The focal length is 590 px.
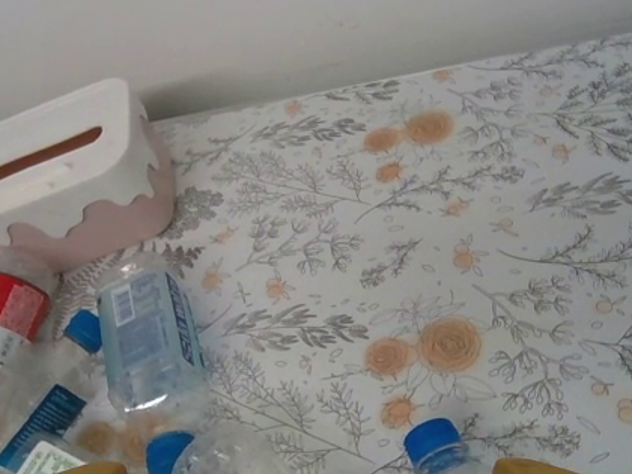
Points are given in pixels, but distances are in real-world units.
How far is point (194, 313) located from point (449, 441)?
0.739 feet

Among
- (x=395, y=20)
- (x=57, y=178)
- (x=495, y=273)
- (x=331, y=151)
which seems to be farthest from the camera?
(x=395, y=20)

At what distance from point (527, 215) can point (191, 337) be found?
0.251 m

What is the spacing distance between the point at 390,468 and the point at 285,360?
0.345ft

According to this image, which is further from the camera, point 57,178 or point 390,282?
point 57,178

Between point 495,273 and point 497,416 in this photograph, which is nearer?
point 497,416

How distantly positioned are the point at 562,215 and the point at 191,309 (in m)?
0.279

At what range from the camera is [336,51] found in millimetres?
592

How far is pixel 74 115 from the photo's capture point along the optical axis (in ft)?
1.677

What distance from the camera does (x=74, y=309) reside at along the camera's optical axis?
19.33 inches

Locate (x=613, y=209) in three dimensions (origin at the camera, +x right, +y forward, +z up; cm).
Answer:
(20.2, 40.6, 1.8)

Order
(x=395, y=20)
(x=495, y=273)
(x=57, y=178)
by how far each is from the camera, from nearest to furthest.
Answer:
(x=495, y=273) → (x=57, y=178) → (x=395, y=20)

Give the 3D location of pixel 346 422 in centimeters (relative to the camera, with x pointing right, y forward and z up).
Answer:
(1.9, 36.6, -11.6)

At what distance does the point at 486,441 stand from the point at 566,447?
0.043m

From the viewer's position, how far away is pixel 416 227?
0.443m

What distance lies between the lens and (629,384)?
1.094 ft

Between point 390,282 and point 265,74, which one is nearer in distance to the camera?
point 390,282

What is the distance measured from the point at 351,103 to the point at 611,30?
24.7cm

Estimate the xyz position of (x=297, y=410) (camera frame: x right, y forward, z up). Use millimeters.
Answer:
(-12, 380, -113)

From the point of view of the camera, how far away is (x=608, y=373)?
13.39 inches

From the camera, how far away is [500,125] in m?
0.481

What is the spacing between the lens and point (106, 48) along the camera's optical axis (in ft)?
1.974

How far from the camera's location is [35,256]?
1.593 ft
